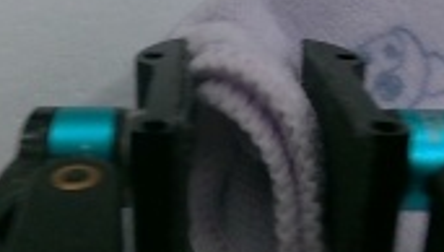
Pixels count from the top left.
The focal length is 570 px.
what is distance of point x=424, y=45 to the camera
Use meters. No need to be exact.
Its depth is about 0.11 m.
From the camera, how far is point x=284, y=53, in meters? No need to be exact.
Point x=284, y=53 sits about 0.10 m away.
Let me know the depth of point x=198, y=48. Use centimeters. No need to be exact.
Its depth is about 10 cm.
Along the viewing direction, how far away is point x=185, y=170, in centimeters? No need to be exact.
Somewhere near 8 cm.
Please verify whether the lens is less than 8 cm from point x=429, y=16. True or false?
false
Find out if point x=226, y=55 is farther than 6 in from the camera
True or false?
false
